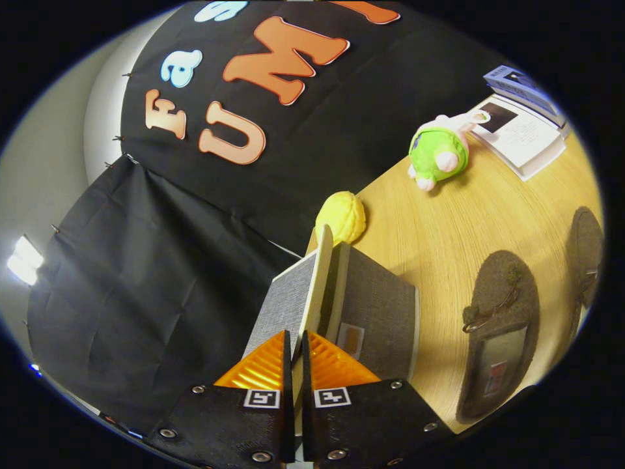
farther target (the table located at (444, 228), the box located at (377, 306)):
table
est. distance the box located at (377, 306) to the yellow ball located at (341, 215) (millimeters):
330
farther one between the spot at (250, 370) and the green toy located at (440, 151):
green toy located at (440, 151)
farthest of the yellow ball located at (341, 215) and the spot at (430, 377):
yellow ball located at (341, 215)
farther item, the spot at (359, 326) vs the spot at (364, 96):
spot at (364, 96)
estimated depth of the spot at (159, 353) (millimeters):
657
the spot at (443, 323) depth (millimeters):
224
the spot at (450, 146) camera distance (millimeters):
274
